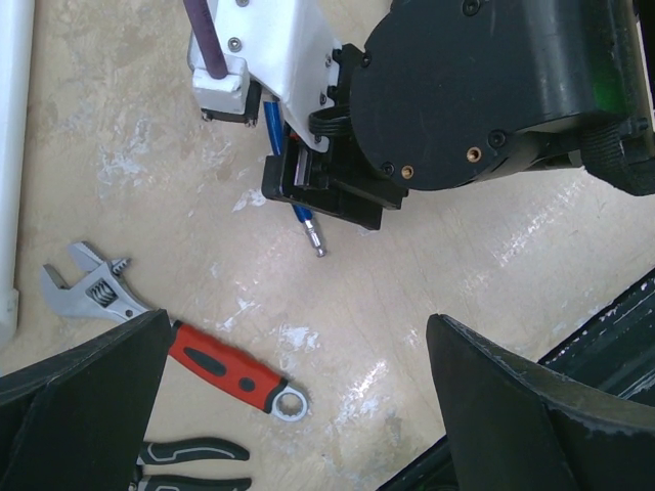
The distance from the camera to point <113, 417> is 10.5 cm.
The estimated depth of point <257, 291> from the camera is 37.2 cm.
Measured in 3D, the distance from point <504, 359> to point <28, 46> is 41.8 cm.
The estimated depth of point <28, 46> from the camera is 34.8 cm.
From where the picture was taken, point <82, 97> is about 36.3 cm away.
Point <118, 250> is more remote from the camera than point <504, 359> by 27.3 cm.
